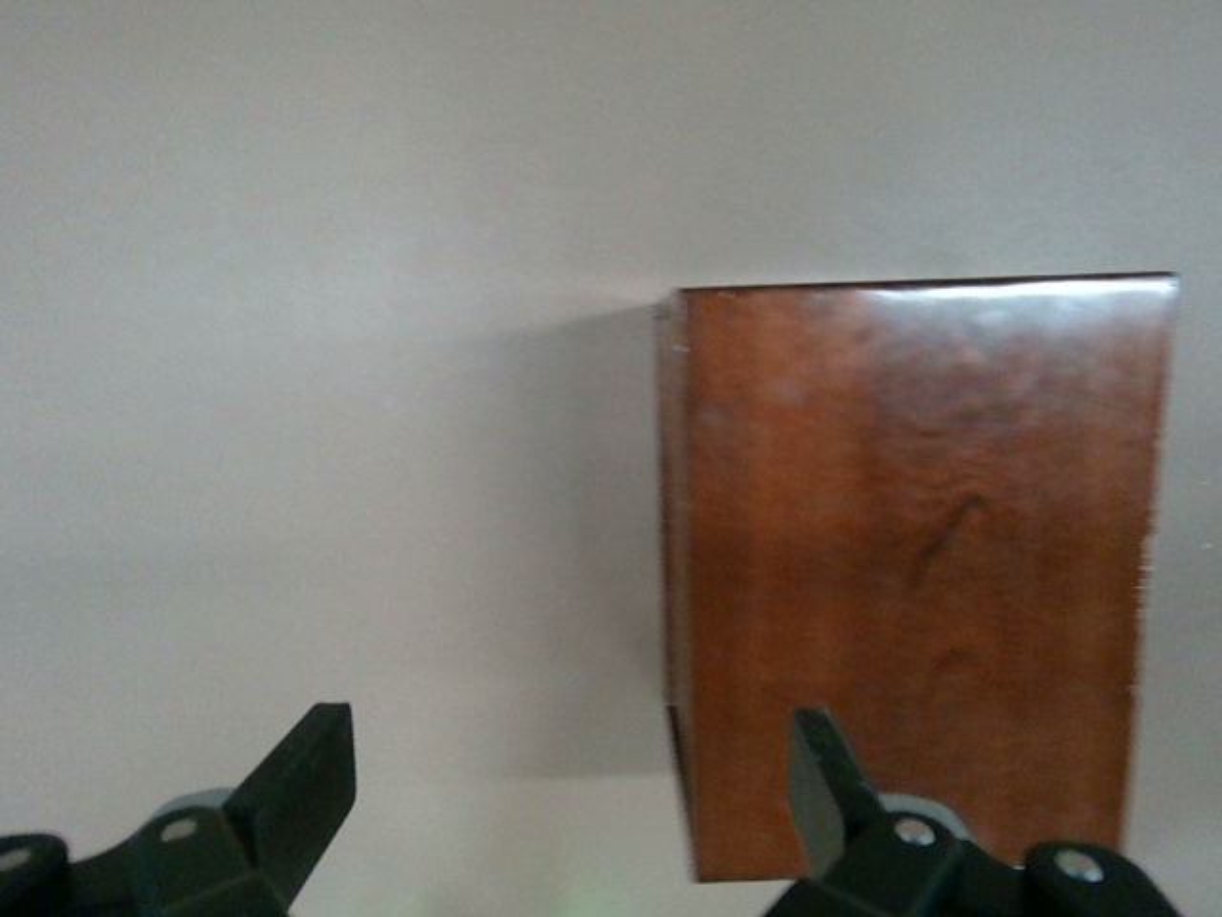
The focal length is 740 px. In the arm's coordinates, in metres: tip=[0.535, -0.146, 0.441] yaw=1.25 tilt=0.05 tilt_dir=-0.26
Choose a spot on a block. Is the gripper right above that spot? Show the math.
Block: pixel (909, 467)
Going straight down, the gripper lands at: (603, 466)
Error right in the image ≈ 0.168 m
Error up in the image ≈ 0.026 m
Image right, in the arm's axes = (cos(yaw), sin(yaw)) = (cos(1.25), sin(1.25)) = (0.315, 0.949)
Image up, in the arm's axes = (-sin(yaw), cos(yaw)) = (-0.949, 0.315)
Move = error right · image right + error up · image up = 0.168 · (0.315, 0.949) + 0.026 · (-0.949, 0.315) = (0.028, 0.168) m
Target = tip + move = (0.535, -0.146) + (0.028, 0.168) = (0.563, 0.022) m
Length of the move = √(0.028² + 0.168²) = 0.170 m
Lined up (within 0.02 m)? 0.170 ≥ 0.02, so no
